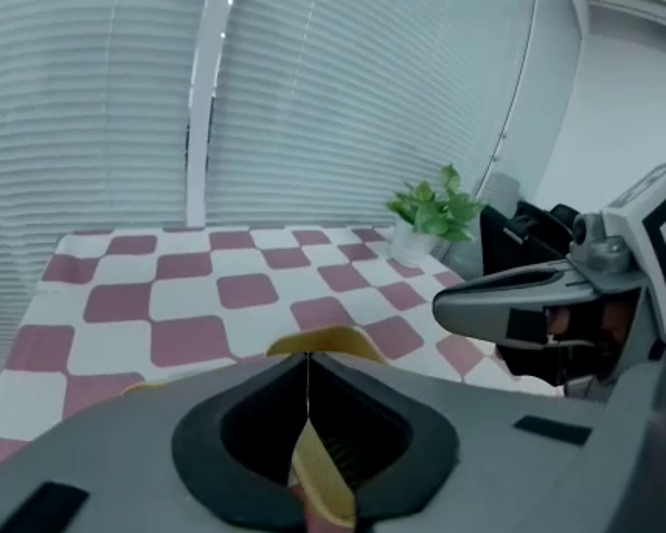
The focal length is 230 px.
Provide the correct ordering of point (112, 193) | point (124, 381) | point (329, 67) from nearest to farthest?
point (124, 381), point (112, 193), point (329, 67)

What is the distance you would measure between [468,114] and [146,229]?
96.8 centimetres

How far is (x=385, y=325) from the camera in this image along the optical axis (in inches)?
13.67

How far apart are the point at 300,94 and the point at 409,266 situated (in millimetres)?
428

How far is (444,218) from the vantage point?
1.370ft

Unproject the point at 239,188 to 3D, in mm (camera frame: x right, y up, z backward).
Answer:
(-191, 159, -439)

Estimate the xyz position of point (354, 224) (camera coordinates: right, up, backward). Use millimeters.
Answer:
(60, 114, -631)

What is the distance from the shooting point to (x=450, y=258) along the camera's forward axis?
115.4 centimetres

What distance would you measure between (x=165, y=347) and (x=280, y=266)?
8.59 inches

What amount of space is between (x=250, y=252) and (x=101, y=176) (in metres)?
0.310

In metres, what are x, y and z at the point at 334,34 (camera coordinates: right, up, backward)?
(0.017, 0.451, -0.333)

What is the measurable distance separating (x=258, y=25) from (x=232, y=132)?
203mm

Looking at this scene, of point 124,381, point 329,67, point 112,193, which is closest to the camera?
point 124,381

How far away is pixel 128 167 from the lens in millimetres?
294

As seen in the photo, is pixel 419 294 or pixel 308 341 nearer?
pixel 308 341

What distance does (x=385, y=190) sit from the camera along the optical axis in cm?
65.4

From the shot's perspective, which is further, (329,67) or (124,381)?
(329,67)

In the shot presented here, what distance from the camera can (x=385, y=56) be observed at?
408 mm

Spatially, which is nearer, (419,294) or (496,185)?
(419,294)

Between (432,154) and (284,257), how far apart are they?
22.81 inches

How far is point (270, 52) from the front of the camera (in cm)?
30.6

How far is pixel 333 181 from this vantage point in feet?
1.785

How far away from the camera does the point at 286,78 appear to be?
1.149 feet
